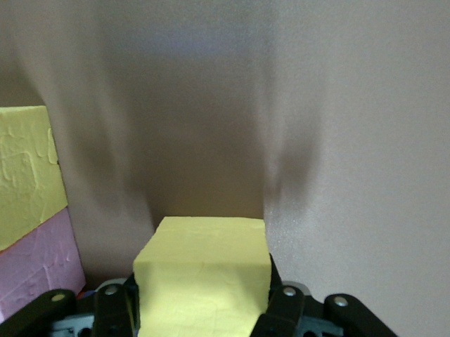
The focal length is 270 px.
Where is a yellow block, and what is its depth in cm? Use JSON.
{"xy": [202, 269], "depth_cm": 11.8}
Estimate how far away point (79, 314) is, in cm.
10.5
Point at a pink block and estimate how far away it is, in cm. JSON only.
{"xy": [41, 263], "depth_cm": 15.5}
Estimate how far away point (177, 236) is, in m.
0.142
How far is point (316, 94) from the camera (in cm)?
14.3
